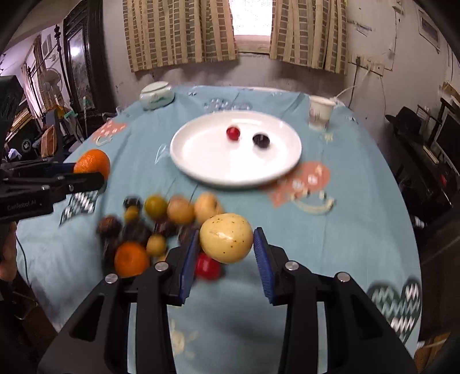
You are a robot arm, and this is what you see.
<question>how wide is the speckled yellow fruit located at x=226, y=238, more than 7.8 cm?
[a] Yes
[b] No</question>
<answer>[b]</answer>
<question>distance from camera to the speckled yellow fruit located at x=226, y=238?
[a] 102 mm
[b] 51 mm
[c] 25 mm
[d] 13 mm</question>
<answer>[a]</answer>
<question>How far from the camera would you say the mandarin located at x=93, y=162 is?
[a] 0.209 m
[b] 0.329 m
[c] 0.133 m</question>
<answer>[c]</answer>
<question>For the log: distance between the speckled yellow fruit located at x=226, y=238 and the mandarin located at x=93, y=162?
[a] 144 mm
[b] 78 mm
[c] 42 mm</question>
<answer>[a]</answer>
